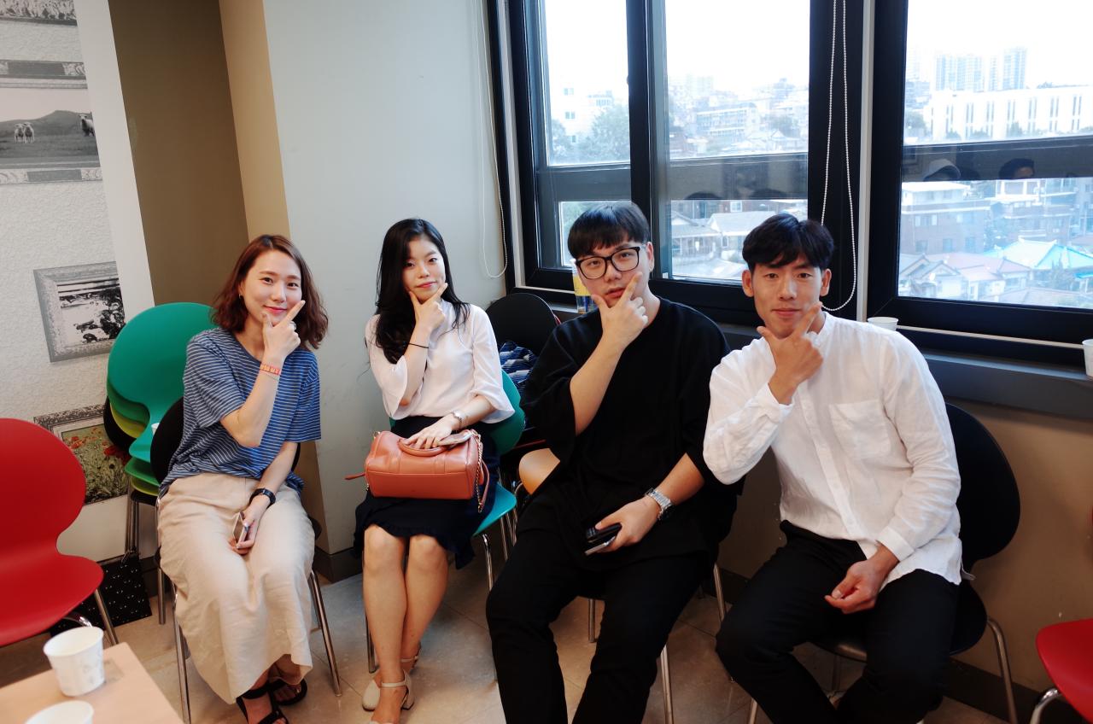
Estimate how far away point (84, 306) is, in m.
2.73
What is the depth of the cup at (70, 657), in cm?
117.2
